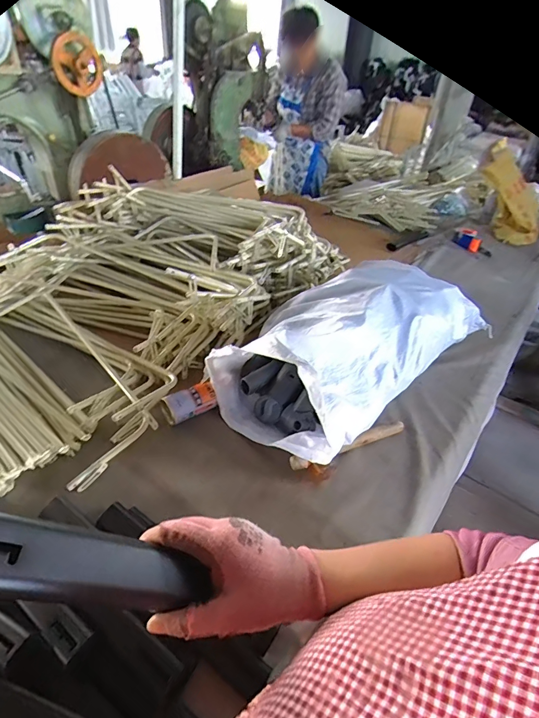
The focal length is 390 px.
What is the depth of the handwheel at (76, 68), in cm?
129.9
